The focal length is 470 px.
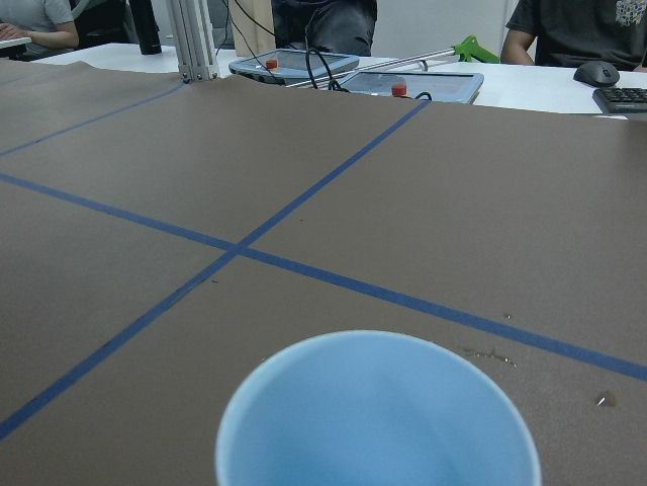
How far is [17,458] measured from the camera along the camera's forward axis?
212 mm

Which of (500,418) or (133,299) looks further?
(133,299)

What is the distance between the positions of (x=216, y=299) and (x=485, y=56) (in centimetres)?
120.6

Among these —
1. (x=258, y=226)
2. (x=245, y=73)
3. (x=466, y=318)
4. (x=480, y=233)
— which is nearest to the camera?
(x=466, y=318)

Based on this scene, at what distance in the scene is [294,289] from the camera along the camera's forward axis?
0.304 metres

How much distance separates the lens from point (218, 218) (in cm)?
39.1

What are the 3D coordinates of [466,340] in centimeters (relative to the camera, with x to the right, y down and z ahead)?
(7.9, 5.5, 25.7)

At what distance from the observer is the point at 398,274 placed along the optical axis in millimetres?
311

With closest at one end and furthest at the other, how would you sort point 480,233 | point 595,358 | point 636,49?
1. point 595,358
2. point 480,233
3. point 636,49

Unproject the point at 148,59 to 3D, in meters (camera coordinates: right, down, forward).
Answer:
(-0.593, -0.614, 1.573)

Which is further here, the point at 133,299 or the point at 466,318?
the point at 133,299

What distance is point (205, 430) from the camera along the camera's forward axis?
0.717 ft

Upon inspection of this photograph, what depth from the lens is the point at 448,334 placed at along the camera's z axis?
26.2 centimetres

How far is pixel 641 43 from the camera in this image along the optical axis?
133.6cm

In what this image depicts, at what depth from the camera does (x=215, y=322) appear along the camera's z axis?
0.925ft

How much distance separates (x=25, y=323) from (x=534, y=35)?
1.668 meters

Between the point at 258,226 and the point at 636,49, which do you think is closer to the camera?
the point at 258,226

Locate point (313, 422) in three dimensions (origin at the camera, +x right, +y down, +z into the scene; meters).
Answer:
(-0.003, 0.061, 0.156)

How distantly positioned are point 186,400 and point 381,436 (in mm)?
116

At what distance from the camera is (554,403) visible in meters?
0.219

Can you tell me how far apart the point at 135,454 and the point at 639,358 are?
25.2 cm

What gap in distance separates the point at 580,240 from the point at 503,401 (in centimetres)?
23.6

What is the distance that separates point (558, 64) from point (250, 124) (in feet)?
4.163
